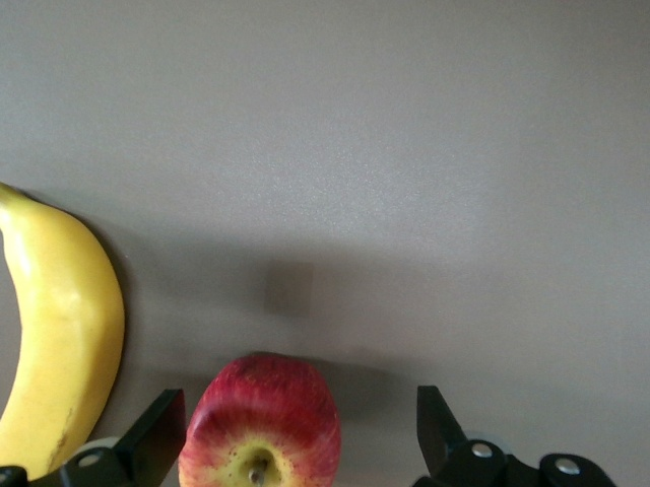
(1) Splitting the image down the middle and listing items per half, on which half's list, right or left, does the banana near (x=56, y=344) not appear?
Solution: Right
(2) After applying np.flipud to the image, which would appear higher, the banana near (x=56, y=344) or the apple near (x=262, y=420)?
Solution: The apple
(3) Would denying that the banana near (x=56, y=344) is to the left of the apple near (x=262, y=420) be a mistake?
Solution: Yes
